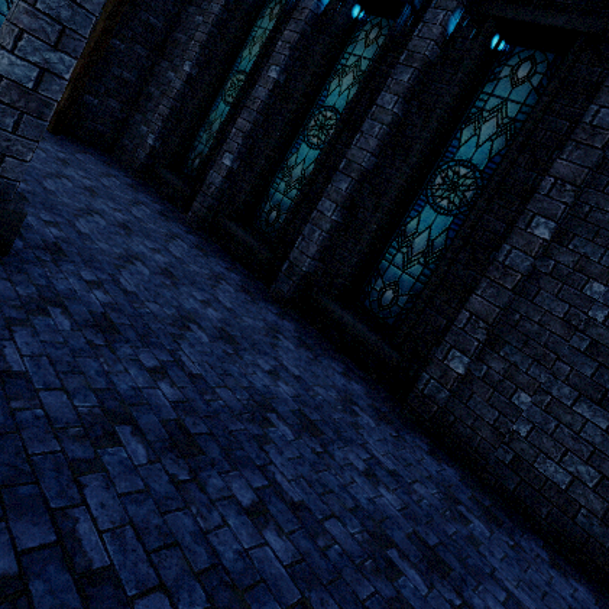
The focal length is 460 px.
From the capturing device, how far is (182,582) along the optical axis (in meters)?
2.53

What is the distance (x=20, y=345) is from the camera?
137 inches

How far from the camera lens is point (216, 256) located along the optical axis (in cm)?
847

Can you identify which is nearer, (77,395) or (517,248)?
(77,395)

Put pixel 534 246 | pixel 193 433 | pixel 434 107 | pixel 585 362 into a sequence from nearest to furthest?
1. pixel 193 433
2. pixel 585 362
3. pixel 534 246
4. pixel 434 107

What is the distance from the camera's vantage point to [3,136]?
3.94 m

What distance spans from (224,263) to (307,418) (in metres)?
4.30

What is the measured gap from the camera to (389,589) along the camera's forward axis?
3.25 meters

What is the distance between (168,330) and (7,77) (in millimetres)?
2633

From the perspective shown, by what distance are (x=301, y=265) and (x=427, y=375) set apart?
8.96 ft

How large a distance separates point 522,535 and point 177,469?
3733 mm

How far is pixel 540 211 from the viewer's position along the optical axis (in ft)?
17.8

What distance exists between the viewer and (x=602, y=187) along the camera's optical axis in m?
5.11

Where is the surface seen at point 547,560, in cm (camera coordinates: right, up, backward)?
(238, -246, -473)

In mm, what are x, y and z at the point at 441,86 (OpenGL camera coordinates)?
(2128, 3392, -6722)

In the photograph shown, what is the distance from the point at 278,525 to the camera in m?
3.23

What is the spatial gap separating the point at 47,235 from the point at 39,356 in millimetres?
2520

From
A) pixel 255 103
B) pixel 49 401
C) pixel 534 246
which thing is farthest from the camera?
pixel 255 103

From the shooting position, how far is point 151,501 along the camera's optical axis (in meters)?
2.86

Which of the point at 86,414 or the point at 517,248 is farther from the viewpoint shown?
the point at 517,248

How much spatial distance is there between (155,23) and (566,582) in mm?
13147

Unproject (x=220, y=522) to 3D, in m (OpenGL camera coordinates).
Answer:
(-0.50, -1.29, -2.99)

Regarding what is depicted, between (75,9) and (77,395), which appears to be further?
(75,9)
